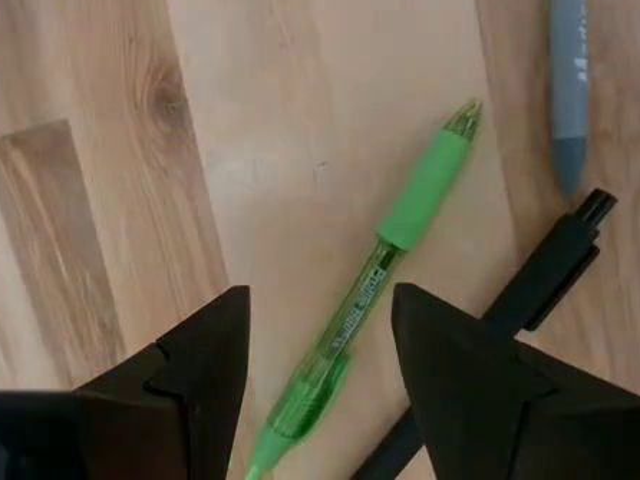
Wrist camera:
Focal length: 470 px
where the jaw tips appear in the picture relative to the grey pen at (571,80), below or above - below
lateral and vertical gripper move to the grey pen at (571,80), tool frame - 67 mm right / 50 mm up
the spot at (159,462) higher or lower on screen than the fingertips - lower
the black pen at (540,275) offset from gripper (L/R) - 61 mm right
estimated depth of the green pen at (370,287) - 141 mm
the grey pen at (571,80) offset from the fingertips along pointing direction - 32 mm
